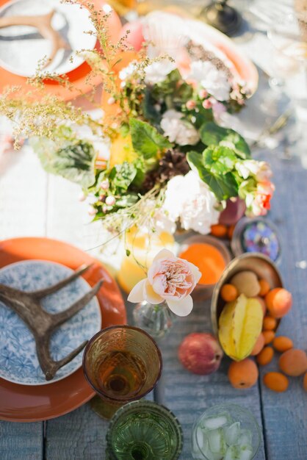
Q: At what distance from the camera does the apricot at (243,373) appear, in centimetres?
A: Approx. 118.3 centimetres
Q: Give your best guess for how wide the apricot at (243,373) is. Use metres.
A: Approx. 0.041 metres
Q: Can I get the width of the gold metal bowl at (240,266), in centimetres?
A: Approx. 10.5 centimetres
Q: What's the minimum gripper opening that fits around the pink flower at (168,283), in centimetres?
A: Approx. 8.5 centimetres
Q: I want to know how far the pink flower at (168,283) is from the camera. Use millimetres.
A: Approx. 1005 millimetres
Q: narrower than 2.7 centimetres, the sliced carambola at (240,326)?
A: No
